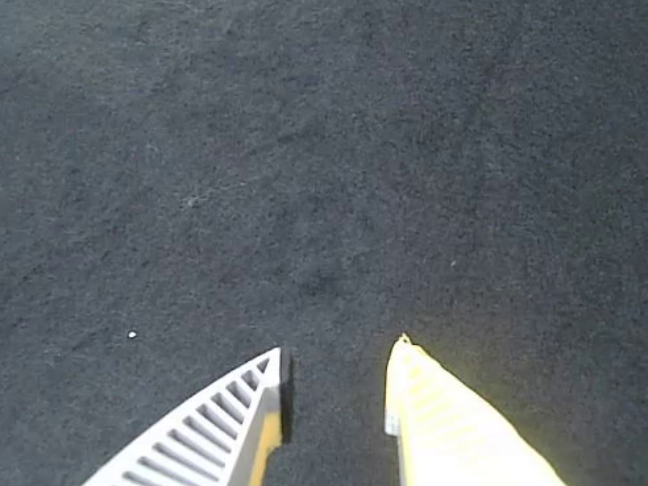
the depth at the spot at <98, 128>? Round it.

22 centimeters.

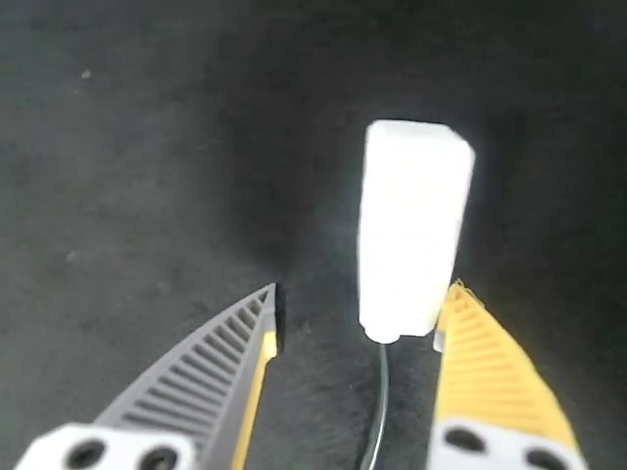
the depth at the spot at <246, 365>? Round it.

10 centimeters.

